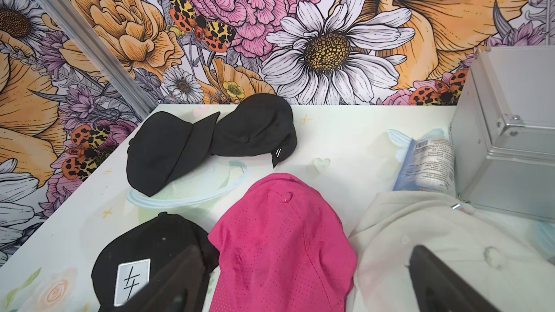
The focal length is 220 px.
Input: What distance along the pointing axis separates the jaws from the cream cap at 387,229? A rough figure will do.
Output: approximately 0.11 m
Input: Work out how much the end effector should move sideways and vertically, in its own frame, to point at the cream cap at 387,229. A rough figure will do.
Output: right: 0.09 m / down: 0.11 m
